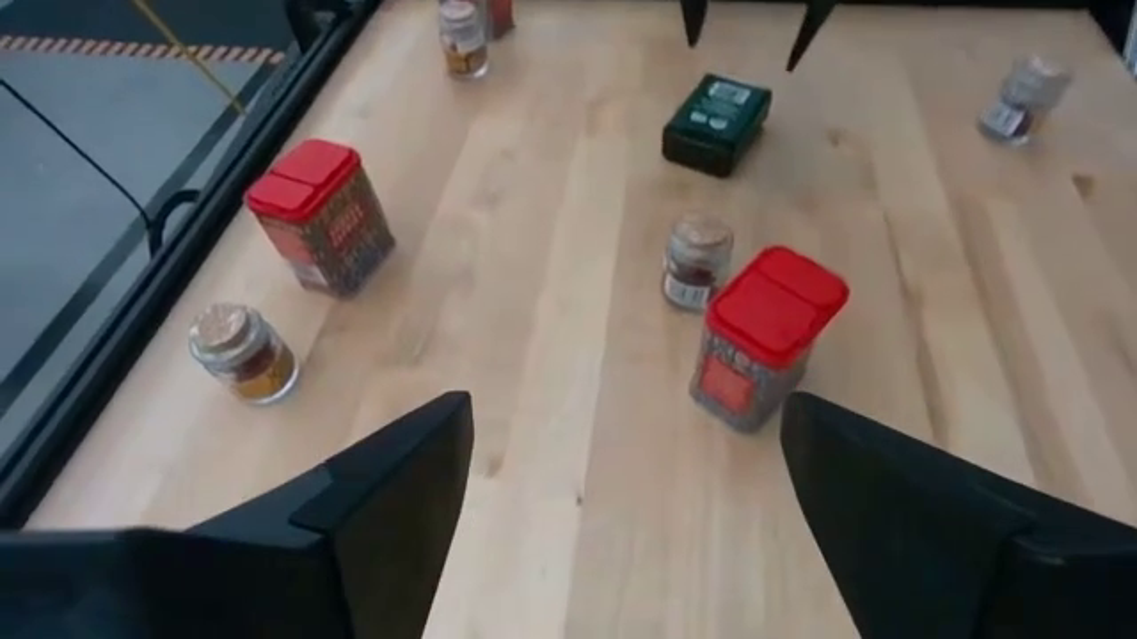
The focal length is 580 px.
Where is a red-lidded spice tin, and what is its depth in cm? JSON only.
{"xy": [771, 311], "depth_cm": 27.0}
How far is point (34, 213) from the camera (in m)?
1.742
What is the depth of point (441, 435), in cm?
8.7
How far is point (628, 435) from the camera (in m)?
0.324
